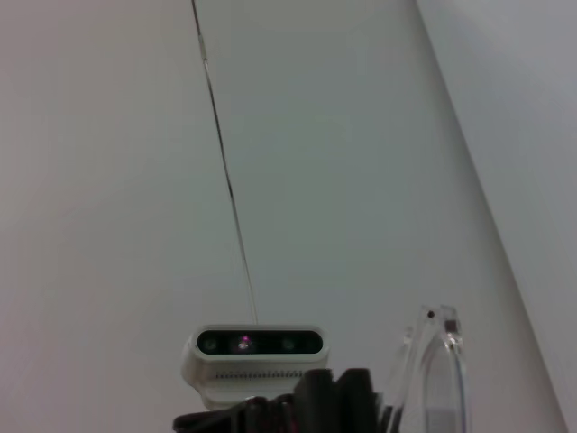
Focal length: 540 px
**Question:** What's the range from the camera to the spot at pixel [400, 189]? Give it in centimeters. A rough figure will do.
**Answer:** Approx. 76cm.

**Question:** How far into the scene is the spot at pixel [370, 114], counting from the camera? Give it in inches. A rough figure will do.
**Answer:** Approx. 31in.

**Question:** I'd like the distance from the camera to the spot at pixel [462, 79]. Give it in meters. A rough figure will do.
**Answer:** Approx. 0.77m.

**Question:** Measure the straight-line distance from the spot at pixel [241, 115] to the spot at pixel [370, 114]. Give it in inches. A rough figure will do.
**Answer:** Approx. 7in.

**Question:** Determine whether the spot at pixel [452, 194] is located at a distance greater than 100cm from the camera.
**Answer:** No.

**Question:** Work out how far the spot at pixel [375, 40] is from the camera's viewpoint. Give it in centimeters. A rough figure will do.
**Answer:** Approx. 83cm.

